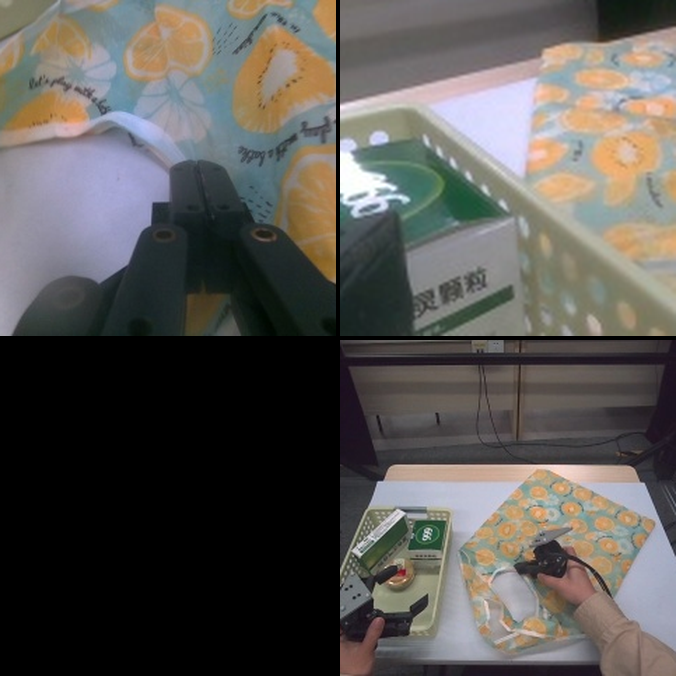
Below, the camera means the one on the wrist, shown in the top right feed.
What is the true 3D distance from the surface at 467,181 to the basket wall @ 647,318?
98 millimeters

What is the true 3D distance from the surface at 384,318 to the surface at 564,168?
311 millimeters

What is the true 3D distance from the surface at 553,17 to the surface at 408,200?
1702 millimeters

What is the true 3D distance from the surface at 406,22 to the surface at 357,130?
1405 millimeters

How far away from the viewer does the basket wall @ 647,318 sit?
163 millimeters

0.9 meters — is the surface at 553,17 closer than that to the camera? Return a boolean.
false

